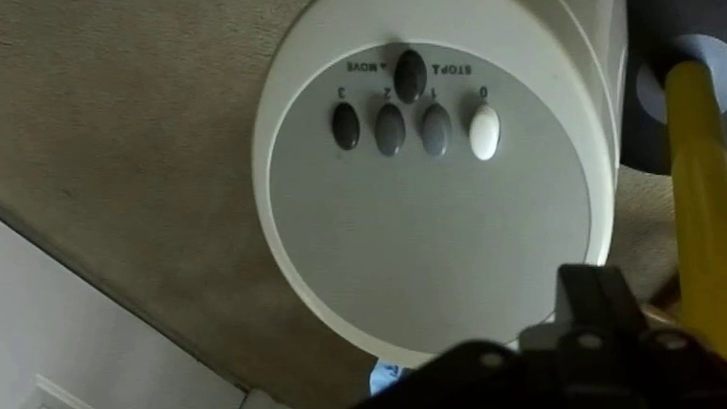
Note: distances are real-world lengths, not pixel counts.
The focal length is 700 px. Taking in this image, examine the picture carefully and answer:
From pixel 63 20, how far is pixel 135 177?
0.291 m

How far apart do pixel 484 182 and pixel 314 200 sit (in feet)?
0.229

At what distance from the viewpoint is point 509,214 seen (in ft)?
0.854

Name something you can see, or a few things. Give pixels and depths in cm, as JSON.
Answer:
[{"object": "white button", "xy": [484, 131], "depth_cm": 24.2}, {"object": "dark button", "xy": [346, 125], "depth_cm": 26.4}]

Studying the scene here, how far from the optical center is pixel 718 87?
0.869 metres

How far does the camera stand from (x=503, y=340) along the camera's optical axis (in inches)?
11.24

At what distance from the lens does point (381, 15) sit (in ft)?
0.810

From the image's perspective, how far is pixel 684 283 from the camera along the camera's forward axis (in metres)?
0.582

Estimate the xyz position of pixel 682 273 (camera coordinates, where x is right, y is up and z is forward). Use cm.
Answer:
(28.6, -6.2, 59.6)

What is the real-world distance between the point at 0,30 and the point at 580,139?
4.026 ft

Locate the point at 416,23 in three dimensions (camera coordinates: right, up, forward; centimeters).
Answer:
(1.9, 6.2, 24.3)

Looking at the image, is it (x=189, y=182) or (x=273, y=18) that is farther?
(x=189, y=182)

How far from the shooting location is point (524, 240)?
263 mm

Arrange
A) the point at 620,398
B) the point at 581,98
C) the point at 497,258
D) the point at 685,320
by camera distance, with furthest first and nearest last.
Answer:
1. the point at 685,320
2. the point at 497,258
3. the point at 581,98
4. the point at 620,398

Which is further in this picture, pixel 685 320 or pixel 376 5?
pixel 685 320

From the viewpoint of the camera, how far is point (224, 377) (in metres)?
1.634

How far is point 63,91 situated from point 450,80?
117.5 centimetres

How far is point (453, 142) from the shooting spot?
0.833 feet
